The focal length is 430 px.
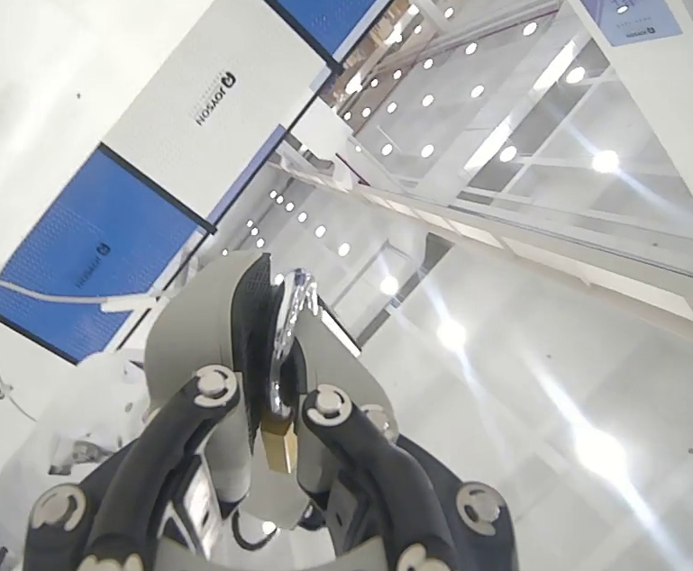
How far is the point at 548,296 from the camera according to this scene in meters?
7.094

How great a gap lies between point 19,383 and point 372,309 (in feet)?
21.542

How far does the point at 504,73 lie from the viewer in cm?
765.3

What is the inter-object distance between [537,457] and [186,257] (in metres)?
5.590

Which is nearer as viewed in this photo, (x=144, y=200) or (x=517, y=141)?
(x=144, y=200)

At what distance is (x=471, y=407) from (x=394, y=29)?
24.535ft

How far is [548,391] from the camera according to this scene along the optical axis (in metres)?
6.549

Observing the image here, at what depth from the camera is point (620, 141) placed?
6664 millimetres

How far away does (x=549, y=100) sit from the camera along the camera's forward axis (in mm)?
7558

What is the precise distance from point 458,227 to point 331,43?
18.099 ft

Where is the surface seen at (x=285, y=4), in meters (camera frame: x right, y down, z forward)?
(-0.398, -1.860, 2.813)

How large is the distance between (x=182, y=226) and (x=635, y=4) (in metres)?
3.389

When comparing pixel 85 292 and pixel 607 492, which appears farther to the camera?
pixel 607 492

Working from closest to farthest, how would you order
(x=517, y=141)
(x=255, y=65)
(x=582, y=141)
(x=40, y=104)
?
(x=40, y=104)
(x=255, y=65)
(x=582, y=141)
(x=517, y=141)

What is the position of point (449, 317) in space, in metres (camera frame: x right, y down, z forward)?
(1.815, 0.575, 8.028)

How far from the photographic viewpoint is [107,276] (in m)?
2.980

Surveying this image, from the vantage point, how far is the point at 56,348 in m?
3.081

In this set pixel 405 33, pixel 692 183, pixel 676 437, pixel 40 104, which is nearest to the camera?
pixel 40 104

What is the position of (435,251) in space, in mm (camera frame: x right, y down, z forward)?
(1695, -646, 8653)

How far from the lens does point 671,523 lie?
508.7cm

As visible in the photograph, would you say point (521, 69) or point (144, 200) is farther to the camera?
point (521, 69)

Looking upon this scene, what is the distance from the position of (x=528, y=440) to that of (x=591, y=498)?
3.299 feet

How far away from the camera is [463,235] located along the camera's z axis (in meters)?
8.227
